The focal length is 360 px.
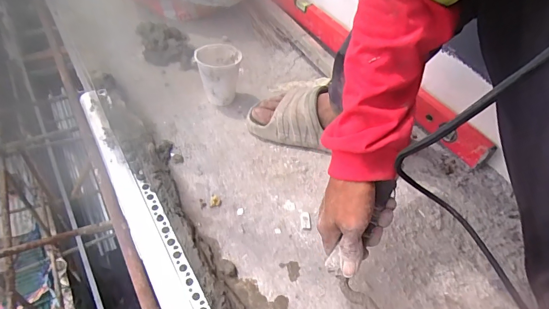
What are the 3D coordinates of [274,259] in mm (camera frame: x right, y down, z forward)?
(0, 136, 471)

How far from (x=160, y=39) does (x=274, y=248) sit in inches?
21.38

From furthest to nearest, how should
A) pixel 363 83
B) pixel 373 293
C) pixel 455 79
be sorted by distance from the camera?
1. pixel 455 79
2. pixel 373 293
3. pixel 363 83

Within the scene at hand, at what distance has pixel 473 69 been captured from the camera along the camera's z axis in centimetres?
56.0

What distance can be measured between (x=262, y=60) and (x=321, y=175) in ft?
1.07

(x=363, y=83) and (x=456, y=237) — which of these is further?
(x=456, y=237)

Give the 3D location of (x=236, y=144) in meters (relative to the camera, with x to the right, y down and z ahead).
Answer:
(-0.061, -0.016, 0.585)

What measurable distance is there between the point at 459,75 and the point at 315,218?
329 millimetres

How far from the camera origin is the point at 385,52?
325 millimetres

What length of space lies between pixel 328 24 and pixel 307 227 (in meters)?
0.46

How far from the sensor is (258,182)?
0.55 m

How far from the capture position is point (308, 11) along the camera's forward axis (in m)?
0.80

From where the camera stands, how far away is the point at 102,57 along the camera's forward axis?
0.77 m

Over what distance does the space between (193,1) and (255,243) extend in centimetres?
59.0

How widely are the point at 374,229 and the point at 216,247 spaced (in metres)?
0.21

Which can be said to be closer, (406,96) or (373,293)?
(406,96)

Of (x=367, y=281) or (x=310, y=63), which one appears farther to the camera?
(x=310, y=63)

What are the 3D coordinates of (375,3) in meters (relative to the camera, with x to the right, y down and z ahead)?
(0.088, -0.132, 0.317)

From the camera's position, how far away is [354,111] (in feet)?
1.11

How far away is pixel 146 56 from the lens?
0.76 meters

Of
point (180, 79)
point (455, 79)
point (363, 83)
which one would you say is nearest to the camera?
point (363, 83)

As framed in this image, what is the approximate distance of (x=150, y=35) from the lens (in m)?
0.80

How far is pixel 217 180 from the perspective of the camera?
552mm
